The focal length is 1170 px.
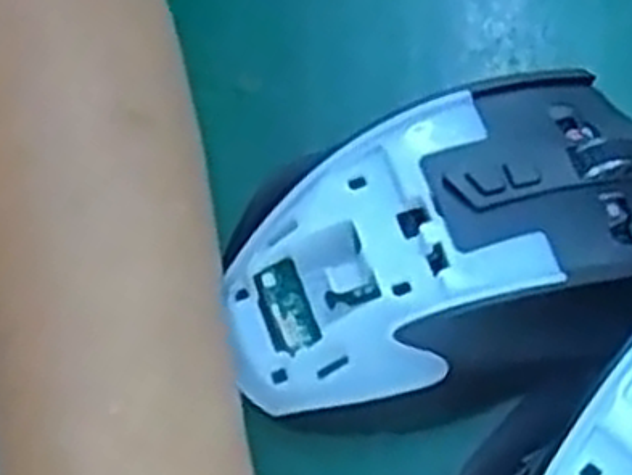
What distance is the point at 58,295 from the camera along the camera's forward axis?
0.817ft

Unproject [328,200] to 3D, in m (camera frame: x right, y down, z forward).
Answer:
(0.003, -0.008, 0.270)

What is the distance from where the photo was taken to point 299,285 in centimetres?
28.5

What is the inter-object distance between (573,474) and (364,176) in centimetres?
8.2

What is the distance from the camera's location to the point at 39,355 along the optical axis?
246 mm

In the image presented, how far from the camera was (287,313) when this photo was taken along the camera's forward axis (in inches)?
11.34

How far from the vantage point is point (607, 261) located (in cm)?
26.4

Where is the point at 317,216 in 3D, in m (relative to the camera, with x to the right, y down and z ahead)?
(0.001, -0.005, 0.270)

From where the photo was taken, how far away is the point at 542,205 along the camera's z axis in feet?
0.856

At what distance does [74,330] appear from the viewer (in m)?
0.246

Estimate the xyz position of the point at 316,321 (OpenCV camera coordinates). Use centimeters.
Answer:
(0.1, 2.0, 28.4)

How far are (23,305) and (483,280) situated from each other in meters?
0.098

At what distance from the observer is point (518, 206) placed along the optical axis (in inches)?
10.23

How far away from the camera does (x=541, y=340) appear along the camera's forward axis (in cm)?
26.0
